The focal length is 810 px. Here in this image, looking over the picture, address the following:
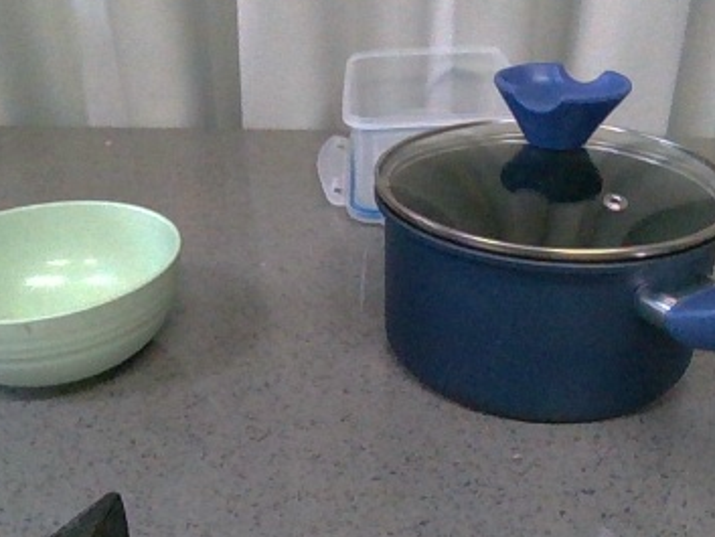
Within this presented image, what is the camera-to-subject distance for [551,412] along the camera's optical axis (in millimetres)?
349

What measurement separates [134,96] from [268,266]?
33.6 centimetres

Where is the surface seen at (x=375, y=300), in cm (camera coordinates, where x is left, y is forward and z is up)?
(-1.1, 45.9, -1.9)

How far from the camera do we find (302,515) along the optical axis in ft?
1.00

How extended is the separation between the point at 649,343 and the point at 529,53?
443mm

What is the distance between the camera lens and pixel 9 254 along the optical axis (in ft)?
1.43

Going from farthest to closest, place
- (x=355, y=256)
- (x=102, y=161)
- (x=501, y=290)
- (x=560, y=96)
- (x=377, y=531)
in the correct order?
(x=102, y=161), (x=355, y=256), (x=560, y=96), (x=501, y=290), (x=377, y=531)

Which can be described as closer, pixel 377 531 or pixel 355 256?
pixel 377 531

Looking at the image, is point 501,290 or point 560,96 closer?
point 501,290

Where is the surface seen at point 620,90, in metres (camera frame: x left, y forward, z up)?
(-0.112, 0.347, 0.076)

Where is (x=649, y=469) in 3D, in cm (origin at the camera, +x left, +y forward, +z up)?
(-12.1, 32.5, -8.3)

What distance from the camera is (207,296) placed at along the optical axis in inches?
18.38

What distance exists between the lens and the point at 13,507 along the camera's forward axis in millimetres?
313

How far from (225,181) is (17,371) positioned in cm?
30.8

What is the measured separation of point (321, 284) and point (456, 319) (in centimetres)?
14.8

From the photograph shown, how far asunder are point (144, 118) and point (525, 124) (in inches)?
19.46

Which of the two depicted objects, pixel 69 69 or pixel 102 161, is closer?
pixel 102 161

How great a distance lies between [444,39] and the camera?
71.0 centimetres

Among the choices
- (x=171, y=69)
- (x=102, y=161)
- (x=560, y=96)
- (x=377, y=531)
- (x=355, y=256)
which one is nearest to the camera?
(x=377, y=531)

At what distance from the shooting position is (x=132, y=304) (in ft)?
1.19

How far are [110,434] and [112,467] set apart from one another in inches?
0.90

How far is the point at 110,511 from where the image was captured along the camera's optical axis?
0.09 meters

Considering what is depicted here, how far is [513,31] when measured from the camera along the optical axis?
2.316 feet
